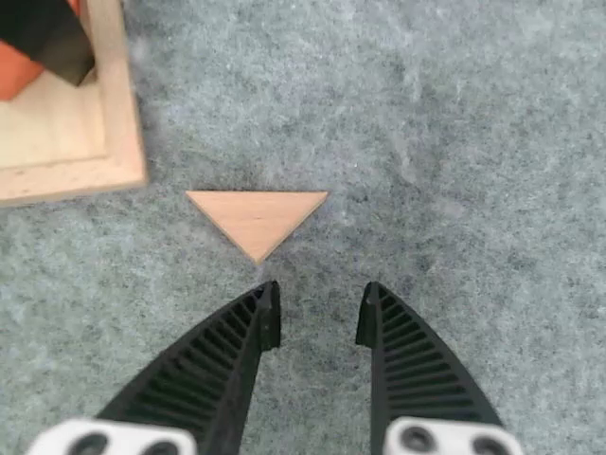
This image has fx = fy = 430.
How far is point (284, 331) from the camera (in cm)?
14.8
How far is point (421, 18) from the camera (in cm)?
17.5
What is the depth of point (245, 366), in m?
0.10
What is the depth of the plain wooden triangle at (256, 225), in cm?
14.5
